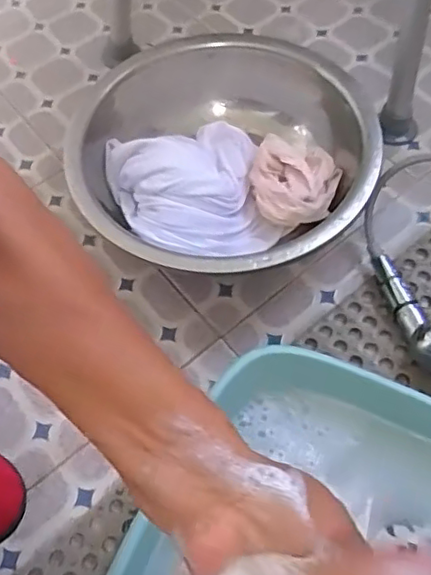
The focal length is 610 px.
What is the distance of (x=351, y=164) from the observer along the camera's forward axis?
70.5 centimetres

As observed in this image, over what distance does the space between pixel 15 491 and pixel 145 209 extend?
0.292 metres

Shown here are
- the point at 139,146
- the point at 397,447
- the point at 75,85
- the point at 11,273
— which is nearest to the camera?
the point at 11,273

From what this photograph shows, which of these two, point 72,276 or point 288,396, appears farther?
point 288,396

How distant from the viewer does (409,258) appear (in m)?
0.650

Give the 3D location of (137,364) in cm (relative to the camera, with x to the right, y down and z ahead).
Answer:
(-4.2, 3.9, 33.2)

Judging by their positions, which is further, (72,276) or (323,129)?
(323,129)

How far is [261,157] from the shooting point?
0.644 metres

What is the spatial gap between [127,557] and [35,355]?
0.207 m

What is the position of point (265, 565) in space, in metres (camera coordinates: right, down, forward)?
(0.024, 0.137, 0.334)

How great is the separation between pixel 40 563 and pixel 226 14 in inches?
28.45

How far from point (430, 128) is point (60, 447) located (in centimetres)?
55.3

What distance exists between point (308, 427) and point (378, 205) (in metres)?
0.306

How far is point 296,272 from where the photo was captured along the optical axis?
2.129ft

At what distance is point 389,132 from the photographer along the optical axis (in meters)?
0.708

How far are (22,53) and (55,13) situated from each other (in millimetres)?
103

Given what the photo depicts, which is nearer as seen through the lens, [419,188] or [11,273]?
[11,273]

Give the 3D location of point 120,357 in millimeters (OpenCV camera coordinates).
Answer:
(-51, 35, 330)

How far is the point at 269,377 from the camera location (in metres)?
0.501

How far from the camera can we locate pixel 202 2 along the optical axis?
0.874 metres

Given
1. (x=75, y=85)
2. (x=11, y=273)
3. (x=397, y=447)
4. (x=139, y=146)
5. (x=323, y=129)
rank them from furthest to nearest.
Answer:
(x=75, y=85) → (x=323, y=129) → (x=139, y=146) → (x=397, y=447) → (x=11, y=273)

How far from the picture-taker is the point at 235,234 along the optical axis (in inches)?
25.00

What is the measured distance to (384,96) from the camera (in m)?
0.755
